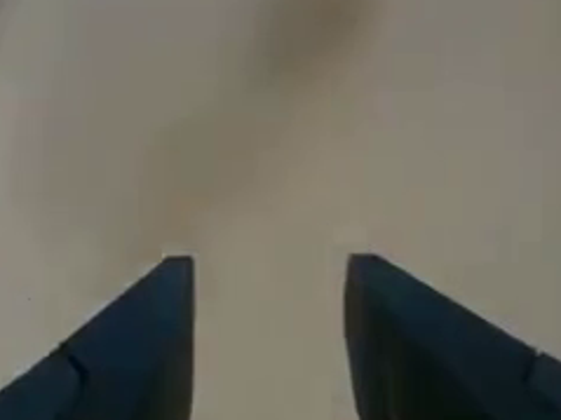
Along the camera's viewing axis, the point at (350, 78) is 10.9 inches out.
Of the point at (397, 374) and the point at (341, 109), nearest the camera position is the point at (397, 374).
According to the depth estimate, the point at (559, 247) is 8.3 inches from the camera.
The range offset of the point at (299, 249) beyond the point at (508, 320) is 1.7 inches.
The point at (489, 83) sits 9.8 inches from the camera.
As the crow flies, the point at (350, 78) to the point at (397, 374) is 8.0 inches.
